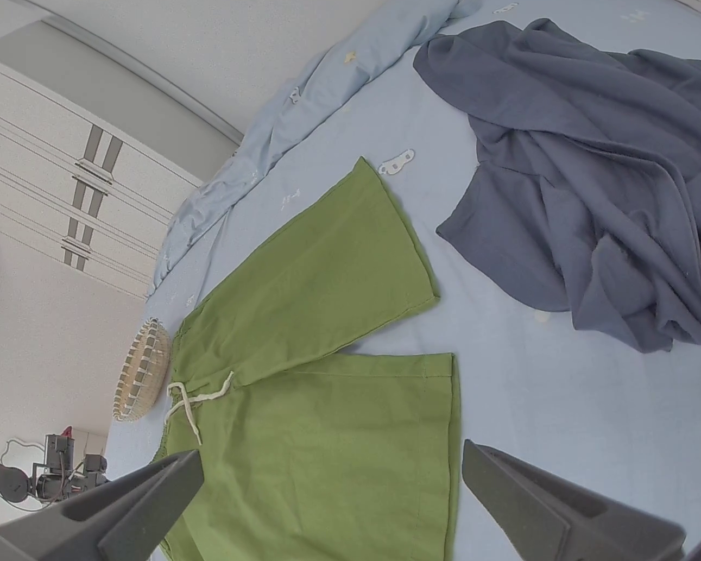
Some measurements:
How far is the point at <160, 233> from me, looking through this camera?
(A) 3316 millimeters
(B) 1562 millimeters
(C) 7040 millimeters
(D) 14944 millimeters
B
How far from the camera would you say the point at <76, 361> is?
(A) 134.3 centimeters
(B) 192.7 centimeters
B
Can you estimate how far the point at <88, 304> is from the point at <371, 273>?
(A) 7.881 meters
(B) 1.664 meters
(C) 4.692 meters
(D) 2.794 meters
D
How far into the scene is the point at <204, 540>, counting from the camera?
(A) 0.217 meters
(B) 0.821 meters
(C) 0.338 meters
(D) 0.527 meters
A
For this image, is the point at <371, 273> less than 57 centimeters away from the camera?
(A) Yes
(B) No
A
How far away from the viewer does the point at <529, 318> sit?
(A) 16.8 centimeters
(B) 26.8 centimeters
A
